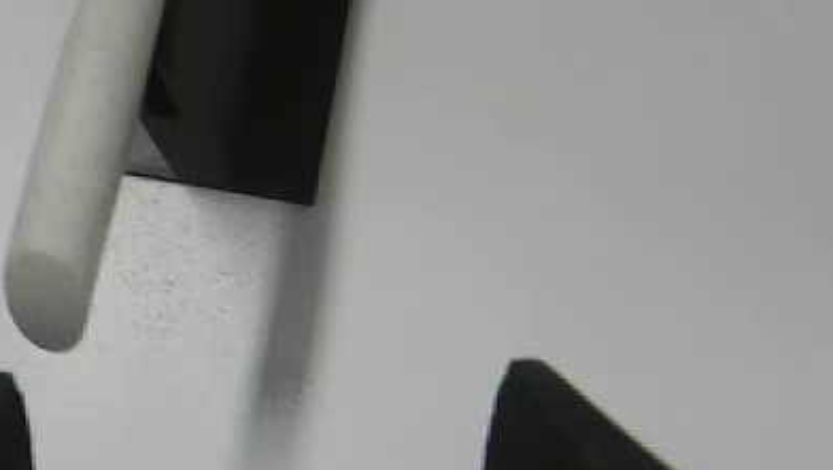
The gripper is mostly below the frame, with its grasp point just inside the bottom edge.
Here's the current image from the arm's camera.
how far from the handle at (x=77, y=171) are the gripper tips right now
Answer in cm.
11

